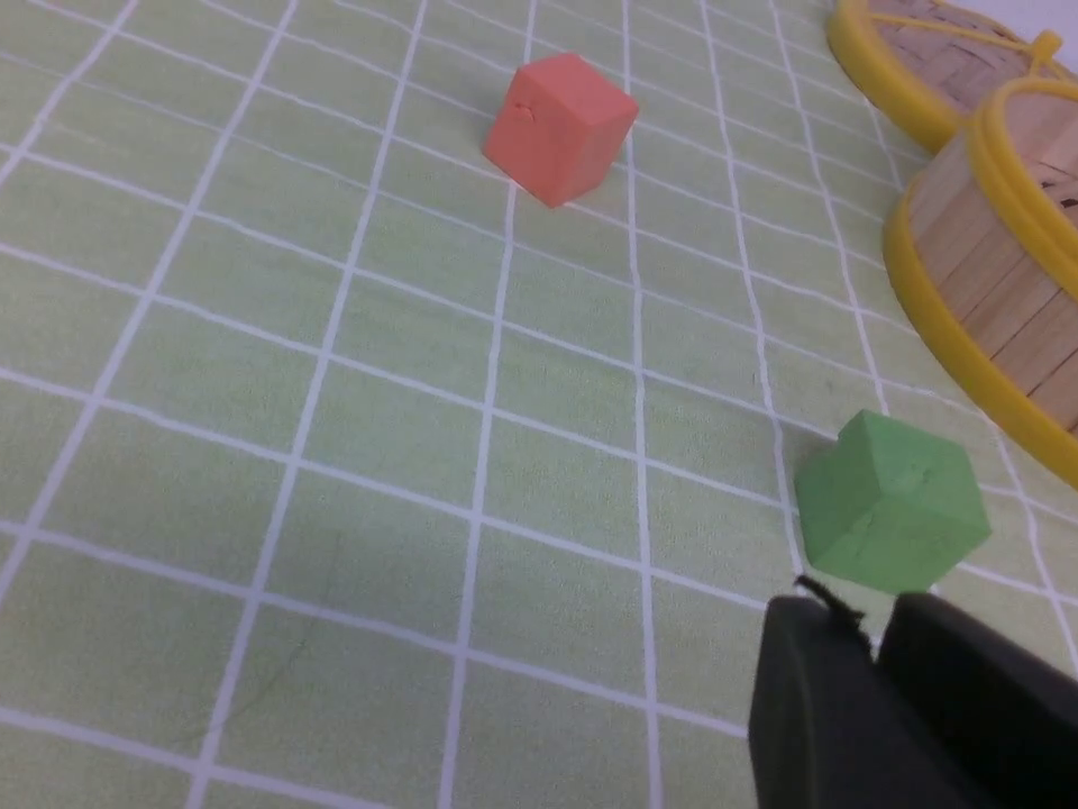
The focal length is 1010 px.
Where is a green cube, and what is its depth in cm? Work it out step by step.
Position in the image: (891, 501)
Endpoints: (865, 586), (918, 428)
Apparent size = √((918 − 865)² + (586 − 428)²) = 167 px
Physical size ≈ 4.8 cm
Depth = focal length × physical size / apparent size = 1010 × 4.8 / 167 = 29.0 cm
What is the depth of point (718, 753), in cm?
23.8
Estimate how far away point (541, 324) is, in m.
0.320
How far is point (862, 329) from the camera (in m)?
0.389
